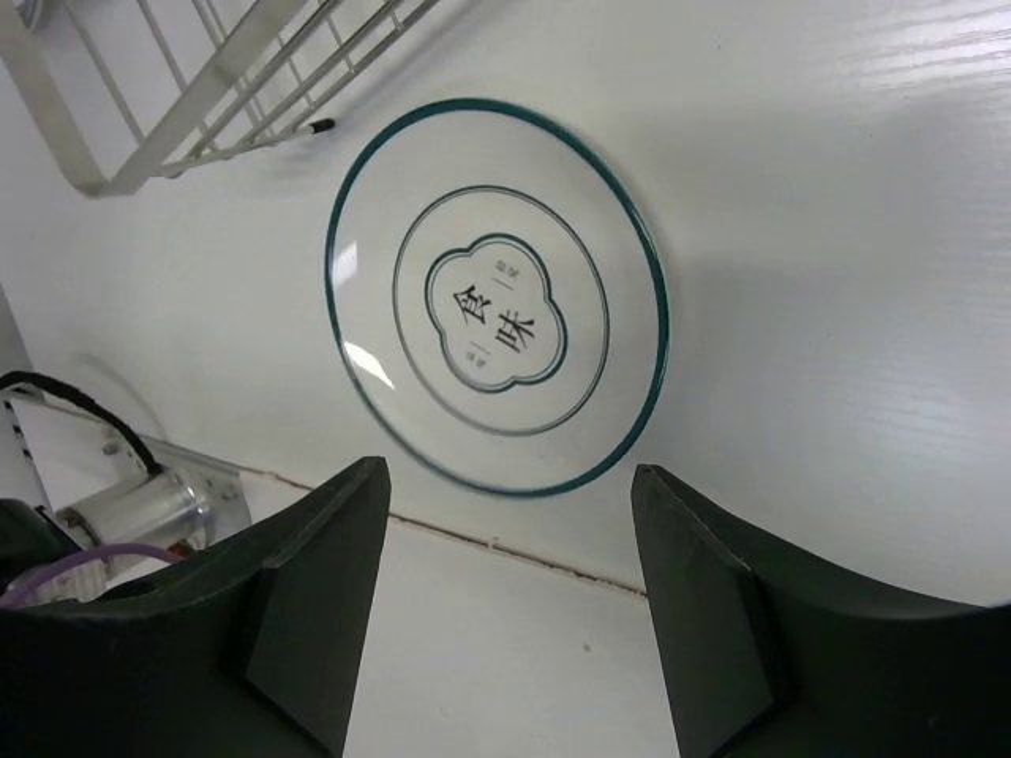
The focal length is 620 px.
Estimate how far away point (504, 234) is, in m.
0.273
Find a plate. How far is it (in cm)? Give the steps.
Location: (496, 291)
Edges: (432, 105), (561, 491)
Size in the image = sqrt((561 - 432)**2 + (491 - 105)**2) = 407 px
True size ~ 18.7 cm
Depth = focal length * true size / size in the image = 620 * 18.7 / 407 = 28.5 cm
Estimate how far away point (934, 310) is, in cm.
19.8
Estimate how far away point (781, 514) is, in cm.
25.0
